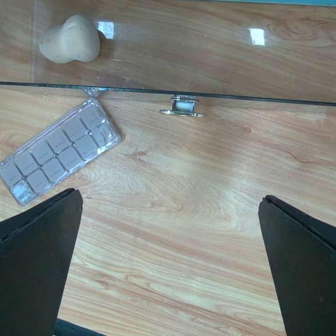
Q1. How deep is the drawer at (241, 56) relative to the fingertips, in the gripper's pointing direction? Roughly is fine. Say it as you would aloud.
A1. Eighteen centimetres.

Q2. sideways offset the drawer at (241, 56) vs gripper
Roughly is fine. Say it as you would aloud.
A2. Right seven centimetres.

